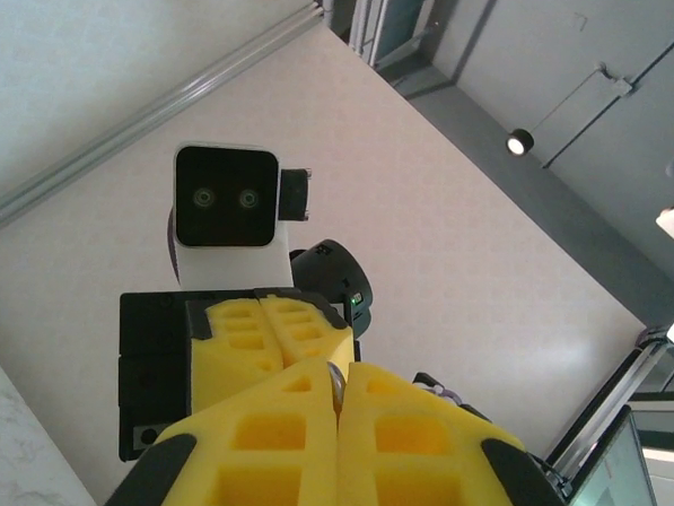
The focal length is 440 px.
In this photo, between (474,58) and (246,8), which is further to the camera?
(474,58)

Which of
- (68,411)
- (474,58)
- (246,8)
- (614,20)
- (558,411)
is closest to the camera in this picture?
(68,411)

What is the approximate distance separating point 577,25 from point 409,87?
49.61 inches

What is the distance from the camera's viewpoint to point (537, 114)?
3.185 meters

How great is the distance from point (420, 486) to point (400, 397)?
0.018 meters

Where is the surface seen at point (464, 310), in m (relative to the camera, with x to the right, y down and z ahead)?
(0.251, 0.112, 0.871)

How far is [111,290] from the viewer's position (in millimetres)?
809

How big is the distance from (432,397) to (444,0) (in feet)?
12.129

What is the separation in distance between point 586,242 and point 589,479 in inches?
117.85

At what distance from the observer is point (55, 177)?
2.758 ft

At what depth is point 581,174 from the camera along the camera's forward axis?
322.3 cm

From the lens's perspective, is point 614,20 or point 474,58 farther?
point 474,58

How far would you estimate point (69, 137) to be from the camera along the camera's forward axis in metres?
0.824

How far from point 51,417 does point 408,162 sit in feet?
2.694

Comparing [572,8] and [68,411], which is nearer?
[68,411]

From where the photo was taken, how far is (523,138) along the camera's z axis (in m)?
2.417

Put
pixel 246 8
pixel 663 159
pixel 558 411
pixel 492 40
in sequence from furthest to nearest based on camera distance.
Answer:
pixel 492 40 → pixel 663 159 → pixel 246 8 → pixel 558 411

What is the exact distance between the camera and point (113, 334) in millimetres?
784

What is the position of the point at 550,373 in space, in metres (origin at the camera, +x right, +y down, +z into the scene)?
(0.413, 0.233, 0.854)

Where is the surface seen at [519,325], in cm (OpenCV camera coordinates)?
(36.2, 14.4, 87.4)

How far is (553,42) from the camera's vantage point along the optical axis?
109.31 inches

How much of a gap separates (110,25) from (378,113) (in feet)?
1.797

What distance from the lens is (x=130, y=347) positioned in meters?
0.167
